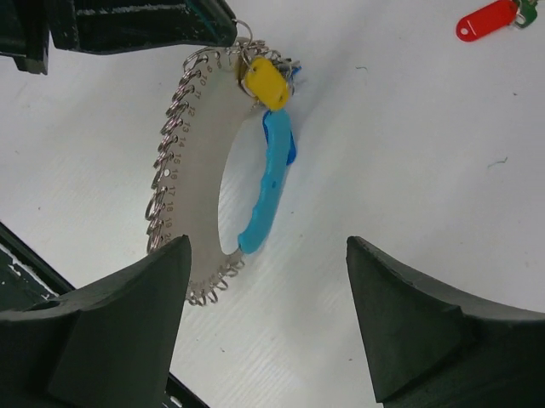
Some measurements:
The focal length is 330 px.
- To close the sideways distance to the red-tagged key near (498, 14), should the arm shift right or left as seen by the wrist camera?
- right
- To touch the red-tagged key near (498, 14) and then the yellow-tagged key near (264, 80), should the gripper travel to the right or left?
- left
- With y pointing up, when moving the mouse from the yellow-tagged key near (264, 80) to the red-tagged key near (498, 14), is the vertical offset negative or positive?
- positive
